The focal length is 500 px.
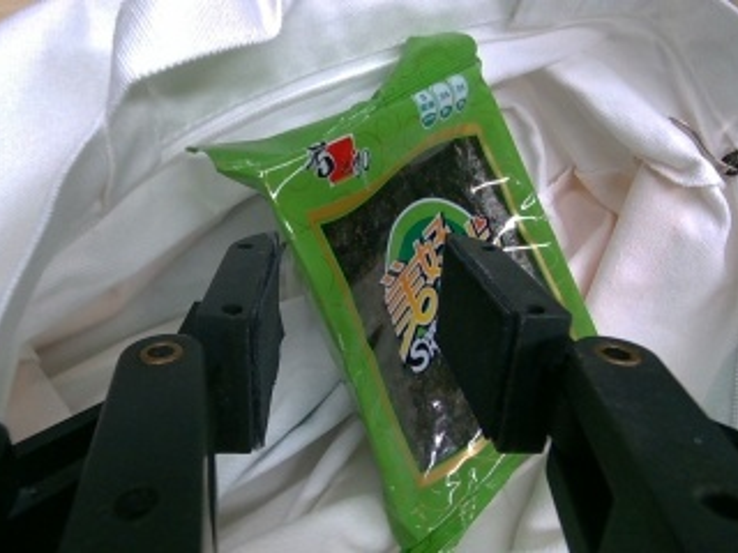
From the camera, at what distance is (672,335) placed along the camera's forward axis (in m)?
0.211

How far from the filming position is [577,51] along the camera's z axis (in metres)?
0.212

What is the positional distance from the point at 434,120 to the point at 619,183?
0.365 feet

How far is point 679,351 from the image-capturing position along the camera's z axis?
207 millimetres

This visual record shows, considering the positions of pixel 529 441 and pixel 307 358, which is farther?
pixel 307 358

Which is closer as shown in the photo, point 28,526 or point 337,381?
point 28,526

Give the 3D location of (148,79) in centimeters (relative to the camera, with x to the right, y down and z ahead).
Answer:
(-4.9, -4.4, 10.7)

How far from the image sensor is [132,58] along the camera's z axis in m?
0.100

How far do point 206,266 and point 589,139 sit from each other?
0.570ft

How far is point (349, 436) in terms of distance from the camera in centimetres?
17.5

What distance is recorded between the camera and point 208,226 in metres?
0.182

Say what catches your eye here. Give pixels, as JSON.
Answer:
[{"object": "seaweed packet", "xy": [430, 286]}]

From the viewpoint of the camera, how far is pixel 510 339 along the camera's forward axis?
0.085 meters

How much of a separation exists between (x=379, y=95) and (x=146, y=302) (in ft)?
0.358

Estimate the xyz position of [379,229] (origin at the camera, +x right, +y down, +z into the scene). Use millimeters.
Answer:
(3, -14, 151)

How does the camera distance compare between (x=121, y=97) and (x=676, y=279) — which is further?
(x=676, y=279)

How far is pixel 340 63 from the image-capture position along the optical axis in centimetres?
17.1

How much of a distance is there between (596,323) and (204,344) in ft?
0.603
